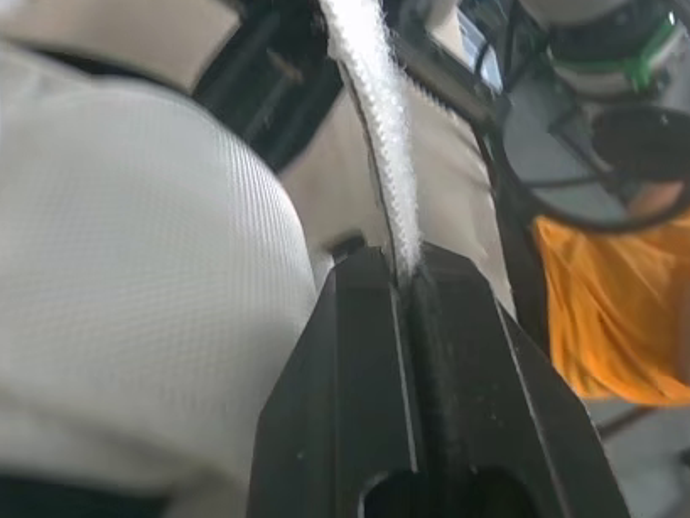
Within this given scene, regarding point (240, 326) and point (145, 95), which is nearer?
point (240, 326)

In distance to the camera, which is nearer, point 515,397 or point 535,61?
point 515,397

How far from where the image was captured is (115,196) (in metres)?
0.099

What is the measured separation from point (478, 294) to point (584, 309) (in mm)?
1045

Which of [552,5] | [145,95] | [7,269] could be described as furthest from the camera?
[552,5]

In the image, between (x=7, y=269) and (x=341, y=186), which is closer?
(x=7, y=269)

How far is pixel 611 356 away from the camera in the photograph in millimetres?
1050

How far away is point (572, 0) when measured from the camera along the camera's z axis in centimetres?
25.5

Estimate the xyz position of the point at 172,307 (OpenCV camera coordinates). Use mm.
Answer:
(-23, 6, 87)

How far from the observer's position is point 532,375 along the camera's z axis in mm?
66

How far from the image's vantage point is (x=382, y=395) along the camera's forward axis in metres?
0.063

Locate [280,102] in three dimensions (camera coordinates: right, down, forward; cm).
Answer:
(-1.6, -3.9, 16.1)

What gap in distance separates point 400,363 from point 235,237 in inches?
1.82

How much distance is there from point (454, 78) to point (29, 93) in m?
0.108

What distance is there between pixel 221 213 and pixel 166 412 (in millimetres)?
38

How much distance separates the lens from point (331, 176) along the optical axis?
0.270 m

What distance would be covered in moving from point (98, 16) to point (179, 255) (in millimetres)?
166

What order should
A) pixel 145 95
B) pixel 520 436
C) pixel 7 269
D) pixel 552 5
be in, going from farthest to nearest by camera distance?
pixel 552 5
pixel 145 95
pixel 7 269
pixel 520 436

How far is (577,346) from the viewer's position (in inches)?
41.53

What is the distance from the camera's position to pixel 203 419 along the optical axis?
8.2 centimetres

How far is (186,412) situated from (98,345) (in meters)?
0.014

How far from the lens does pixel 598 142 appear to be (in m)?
0.344

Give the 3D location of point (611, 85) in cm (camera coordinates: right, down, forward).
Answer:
(12.3, -8.1, 30.3)
